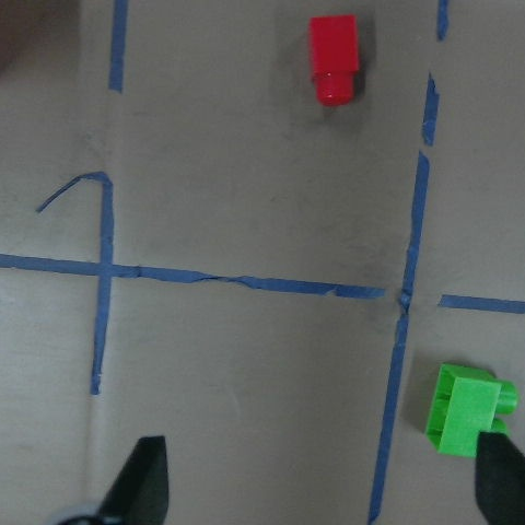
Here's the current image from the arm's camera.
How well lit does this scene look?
The lighting is rather dim, though the main shapes and colours are still easy to make out.

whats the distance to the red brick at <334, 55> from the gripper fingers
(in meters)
0.28 m.

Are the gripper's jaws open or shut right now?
The gripper is open, with its two dark fingers spread wide apart.

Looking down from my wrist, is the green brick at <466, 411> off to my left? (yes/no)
No.

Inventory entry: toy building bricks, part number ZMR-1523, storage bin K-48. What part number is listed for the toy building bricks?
ZMR-1523

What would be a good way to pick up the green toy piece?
Line the fingers up with two opposite flat sides and squeeze gently so it doesn't slip or twist.

